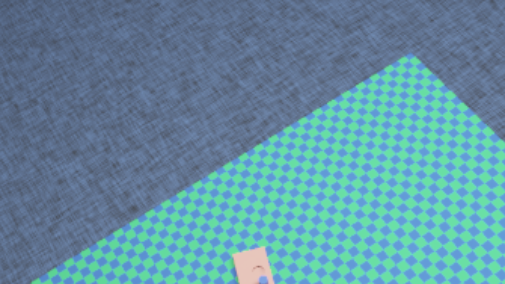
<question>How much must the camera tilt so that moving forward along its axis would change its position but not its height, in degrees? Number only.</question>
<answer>57</answer>
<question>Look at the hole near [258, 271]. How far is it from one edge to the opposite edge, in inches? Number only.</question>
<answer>0.7</answer>
